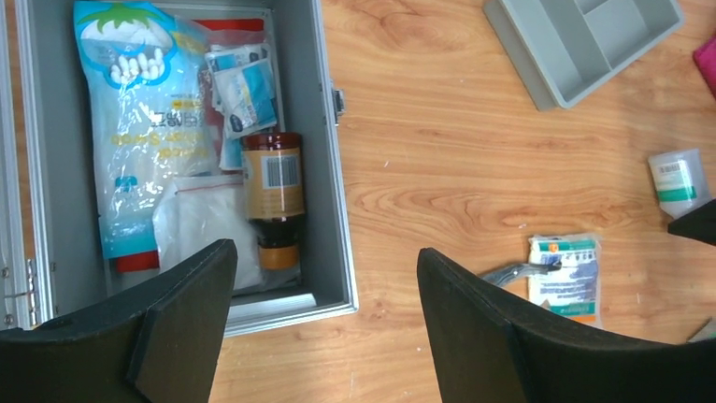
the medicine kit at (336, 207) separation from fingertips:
0.091 m
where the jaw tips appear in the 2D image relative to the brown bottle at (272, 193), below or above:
below
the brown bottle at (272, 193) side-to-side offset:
0.039 m to the left
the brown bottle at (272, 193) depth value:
0.282 m
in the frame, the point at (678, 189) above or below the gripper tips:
above
